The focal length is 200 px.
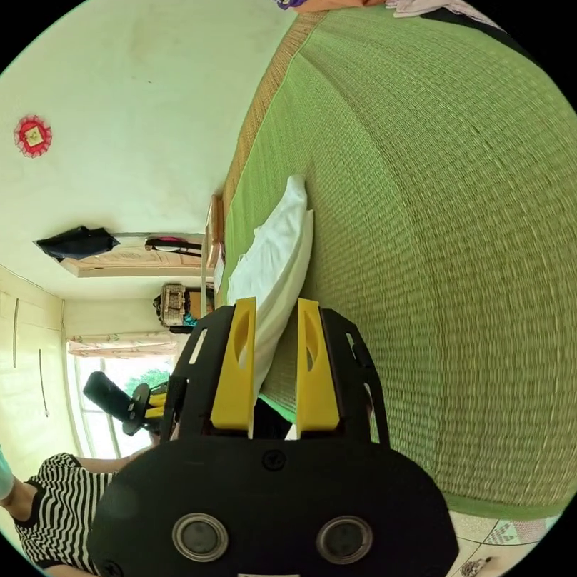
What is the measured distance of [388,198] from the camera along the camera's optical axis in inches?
6.50

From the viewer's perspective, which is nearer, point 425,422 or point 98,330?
point 425,422

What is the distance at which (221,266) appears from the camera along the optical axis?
41.92 inches

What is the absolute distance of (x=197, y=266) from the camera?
2349 mm

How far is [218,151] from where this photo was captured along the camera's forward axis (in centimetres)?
87.4

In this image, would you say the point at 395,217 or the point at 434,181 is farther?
the point at 395,217

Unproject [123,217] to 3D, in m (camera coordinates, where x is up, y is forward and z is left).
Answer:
(0.546, 1.115, 1.181)

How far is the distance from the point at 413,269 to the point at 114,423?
4.539 metres

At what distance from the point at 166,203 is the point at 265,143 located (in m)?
0.990

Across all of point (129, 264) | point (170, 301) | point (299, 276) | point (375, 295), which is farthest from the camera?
point (170, 301)

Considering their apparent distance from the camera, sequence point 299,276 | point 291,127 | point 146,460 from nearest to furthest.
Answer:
point 146,460 → point 299,276 → point 291,127

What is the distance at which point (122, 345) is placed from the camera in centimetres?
251.0

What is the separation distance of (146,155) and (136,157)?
0.057m

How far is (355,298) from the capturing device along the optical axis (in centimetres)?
20.6

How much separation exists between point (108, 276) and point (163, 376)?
76.24 inches

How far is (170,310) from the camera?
239.4 cm

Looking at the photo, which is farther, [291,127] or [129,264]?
[129,264]

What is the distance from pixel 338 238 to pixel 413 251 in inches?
4.10

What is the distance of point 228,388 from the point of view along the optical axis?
6.6 centimetres

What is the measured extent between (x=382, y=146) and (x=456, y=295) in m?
0.154

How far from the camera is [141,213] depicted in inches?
45.29

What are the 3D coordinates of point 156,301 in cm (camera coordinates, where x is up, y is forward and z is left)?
(-16.5, 259.7, 196.1)

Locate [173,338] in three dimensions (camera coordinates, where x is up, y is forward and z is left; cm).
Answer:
(-80.5, 292.3, 188.7)
